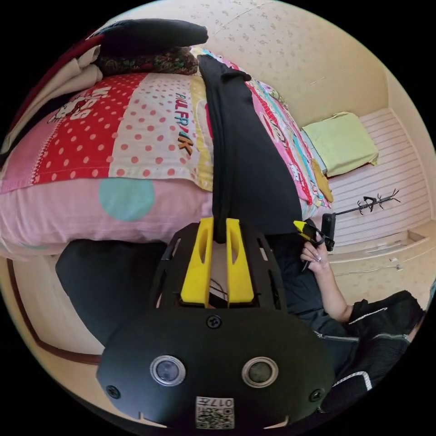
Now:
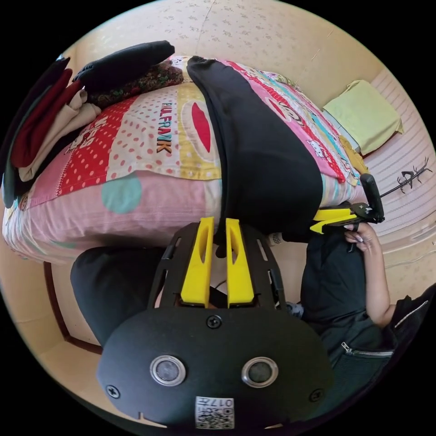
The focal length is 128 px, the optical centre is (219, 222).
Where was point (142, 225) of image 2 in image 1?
[145, 234]
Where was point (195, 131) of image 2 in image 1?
[211, 139]
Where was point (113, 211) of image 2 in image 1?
[114, 217]
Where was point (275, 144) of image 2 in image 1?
[270, 169]
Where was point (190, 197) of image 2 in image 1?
[198, 210]
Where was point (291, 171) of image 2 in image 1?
[278, 195]
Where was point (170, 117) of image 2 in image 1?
[186, 113]
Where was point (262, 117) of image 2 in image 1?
[262, 137]
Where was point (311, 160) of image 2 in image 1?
[293, 185]
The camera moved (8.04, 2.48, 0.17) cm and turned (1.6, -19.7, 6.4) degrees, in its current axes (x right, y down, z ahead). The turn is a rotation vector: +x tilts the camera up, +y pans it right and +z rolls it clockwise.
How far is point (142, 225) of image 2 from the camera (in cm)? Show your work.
Same point in image 1: (145, 234)
Lens distortion: too large to triangulate
Depth ≈ 17.6 cm
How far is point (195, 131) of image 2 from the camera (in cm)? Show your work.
Same point in image 1: (211, 139)
Lens distortion: too large to triangulate
Depth ≈ 19.5 cm
